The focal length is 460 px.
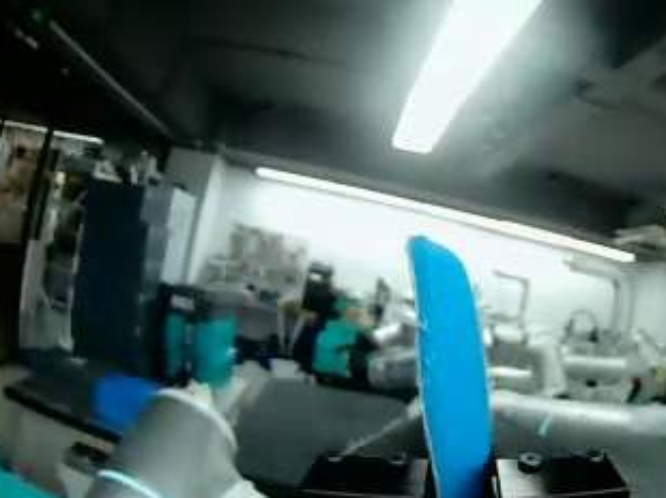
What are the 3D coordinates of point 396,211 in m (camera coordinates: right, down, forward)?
(0.819, -0.488, 5.864)

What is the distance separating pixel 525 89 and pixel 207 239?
4549mm

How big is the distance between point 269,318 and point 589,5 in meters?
4.34

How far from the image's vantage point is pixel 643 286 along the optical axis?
16.251ft

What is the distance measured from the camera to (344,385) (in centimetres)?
271.0

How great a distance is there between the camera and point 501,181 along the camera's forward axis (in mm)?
5227

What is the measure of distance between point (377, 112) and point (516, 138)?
1679mm

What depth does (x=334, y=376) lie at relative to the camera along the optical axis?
2.75 meters

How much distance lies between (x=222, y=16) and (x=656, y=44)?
11.169ft

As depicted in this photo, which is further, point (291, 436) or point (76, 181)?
point (76, 181)

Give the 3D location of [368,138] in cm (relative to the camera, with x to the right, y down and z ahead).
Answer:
(40.7, -137.0, 554.7)

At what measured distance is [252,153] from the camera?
18.817ft

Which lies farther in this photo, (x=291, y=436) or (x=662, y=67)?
(x=662, y=67)

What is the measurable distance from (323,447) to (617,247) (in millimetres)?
5062

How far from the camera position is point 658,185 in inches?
158.13

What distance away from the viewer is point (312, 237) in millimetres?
6005

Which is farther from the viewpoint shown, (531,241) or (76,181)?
(531,241)

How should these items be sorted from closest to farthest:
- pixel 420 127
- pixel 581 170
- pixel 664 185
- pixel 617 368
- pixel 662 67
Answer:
1. pixel 617 368
2. pixel 662 67
3. pixel 420 127
4. pixel 664 185
5. pixel 581 170

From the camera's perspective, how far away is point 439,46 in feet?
6.27

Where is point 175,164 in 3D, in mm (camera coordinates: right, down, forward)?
(-2288, -1159, 6106)

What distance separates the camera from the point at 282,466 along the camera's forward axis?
1.28m

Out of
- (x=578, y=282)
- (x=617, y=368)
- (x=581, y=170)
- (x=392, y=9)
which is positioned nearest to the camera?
(x=617, y=368)

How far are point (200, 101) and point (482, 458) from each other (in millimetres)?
6082
